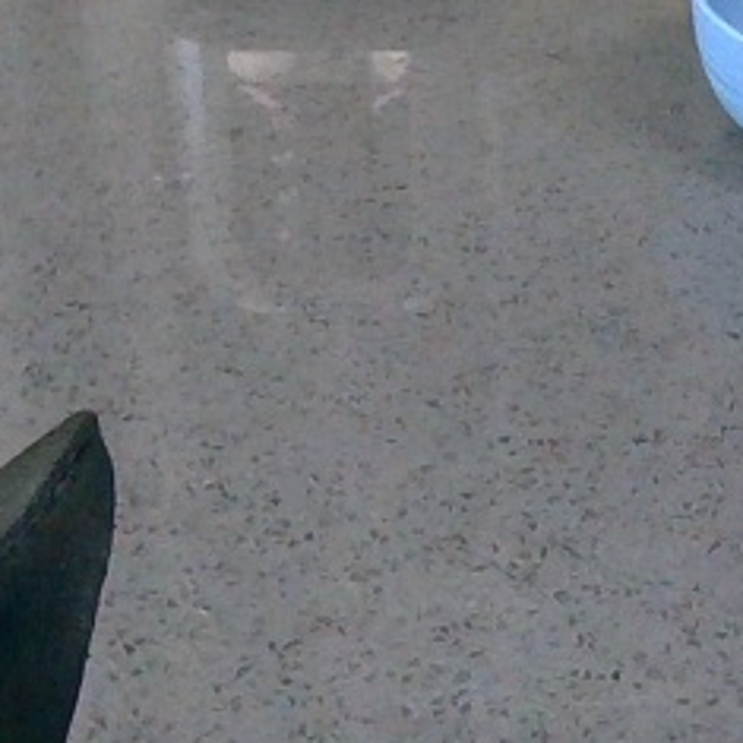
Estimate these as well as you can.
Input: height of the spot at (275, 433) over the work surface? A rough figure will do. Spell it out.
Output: Zero inches
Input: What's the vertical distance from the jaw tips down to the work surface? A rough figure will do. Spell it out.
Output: Six inches
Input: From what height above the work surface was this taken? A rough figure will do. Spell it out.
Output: Nine inches
